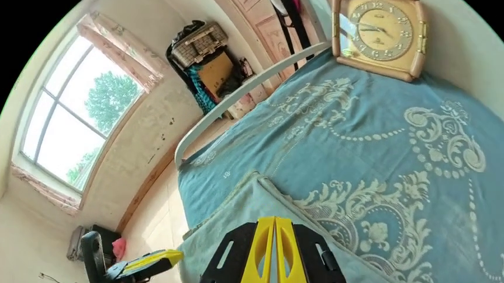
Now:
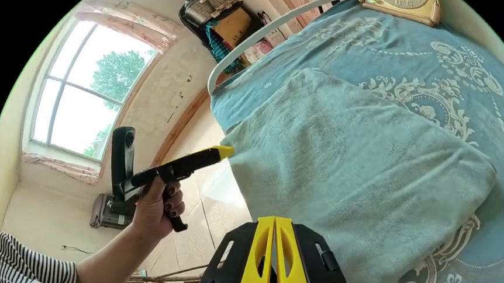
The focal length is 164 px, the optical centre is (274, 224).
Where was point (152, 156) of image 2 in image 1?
[132, 194]
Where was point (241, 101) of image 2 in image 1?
[202, 189]
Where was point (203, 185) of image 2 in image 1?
[177, 237]
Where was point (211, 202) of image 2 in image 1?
hidden
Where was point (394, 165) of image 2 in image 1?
out of view
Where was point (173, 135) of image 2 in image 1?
[153, 176]
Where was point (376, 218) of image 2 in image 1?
out of view
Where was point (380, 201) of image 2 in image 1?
out of view
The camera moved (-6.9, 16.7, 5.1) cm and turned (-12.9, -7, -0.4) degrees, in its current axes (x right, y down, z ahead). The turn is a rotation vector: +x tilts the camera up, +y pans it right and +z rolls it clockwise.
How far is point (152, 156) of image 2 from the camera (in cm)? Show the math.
Match in image 1: (132, 194)
Lens distortion: too large to triangulate
Estimated depth ≈ 247.0 cm
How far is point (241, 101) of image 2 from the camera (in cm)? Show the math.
Match in image 1: (202, 189)
Lens distortion: too large to triangulate
Estimated depth ≈ 43.8 cm
